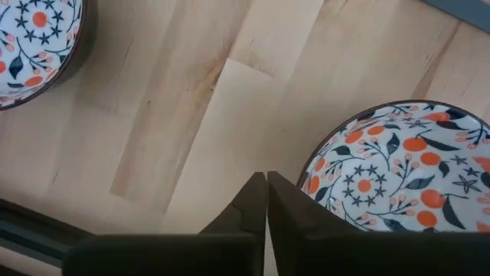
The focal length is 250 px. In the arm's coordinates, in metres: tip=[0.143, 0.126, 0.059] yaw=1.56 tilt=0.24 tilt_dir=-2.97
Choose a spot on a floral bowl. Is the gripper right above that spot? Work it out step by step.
Floral bowl: pixel (395, 173)
Where the gripper would land: (261, 152)
Error right in the picture ≈ 0.093 m
Error up in the picture ≈ -0.012 m
Picture right, in the arm's axes = (cos(yaw), sin(yaw)) = (cos(1.56), sin(1.56)) = (0.011, 1.000)
Picture up, in the arm's axes = (-sin(yaw), cos(yaw)) = (-1.000, 0.011)
Move = error right × picture right + error up × picture up = 0.093 × (0.011, 1.000) + (-0.012) × (-1.000, 0.011) = (0.013, 0.093) m
Target = tip + move = (0.143, 0.126) + (0.013, 0.093) = (0.156, 0.219) m
Length of the move = √(0.013² + 0.093²) = 0.094 m
Lined up (within 0.02 m)? 0.094 ≥ 0.02, so no
